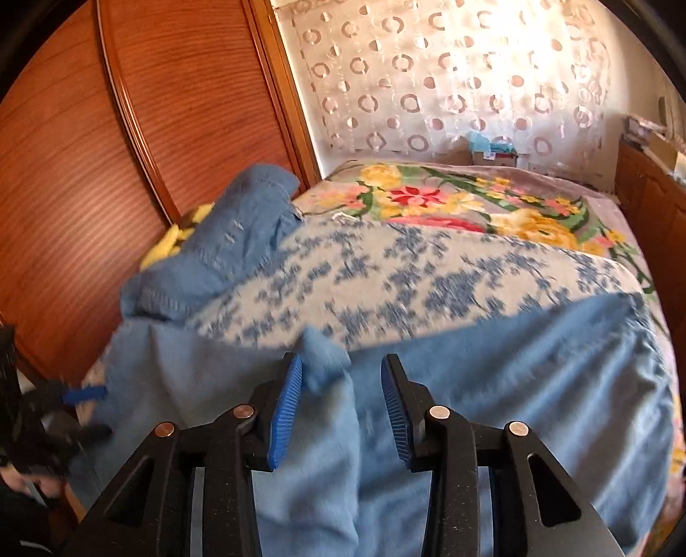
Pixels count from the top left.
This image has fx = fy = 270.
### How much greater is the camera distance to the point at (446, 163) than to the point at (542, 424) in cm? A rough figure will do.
151 centimetres

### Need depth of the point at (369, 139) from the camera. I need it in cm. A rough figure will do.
175 centimetres

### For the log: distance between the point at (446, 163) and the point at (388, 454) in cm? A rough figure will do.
187 centimetres

